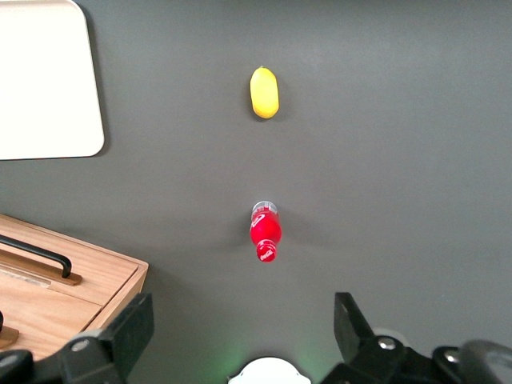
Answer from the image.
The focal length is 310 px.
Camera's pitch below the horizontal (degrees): 78 deg
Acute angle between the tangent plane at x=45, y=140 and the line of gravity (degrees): 90 deg
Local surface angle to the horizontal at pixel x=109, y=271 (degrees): 88 deg
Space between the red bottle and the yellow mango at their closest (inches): 6 inches
